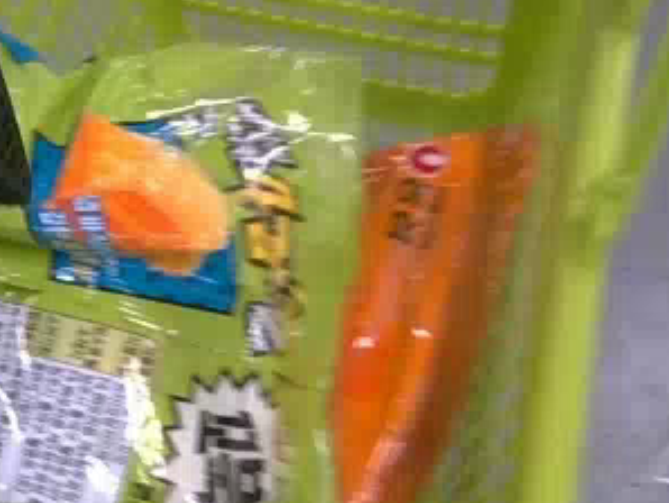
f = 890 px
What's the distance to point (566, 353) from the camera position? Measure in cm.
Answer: 23
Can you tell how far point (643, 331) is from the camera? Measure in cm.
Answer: 125
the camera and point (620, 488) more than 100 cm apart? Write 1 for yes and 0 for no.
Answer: 0
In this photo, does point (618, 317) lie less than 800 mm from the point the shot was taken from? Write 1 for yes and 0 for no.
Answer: 0
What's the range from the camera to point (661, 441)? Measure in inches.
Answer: 21
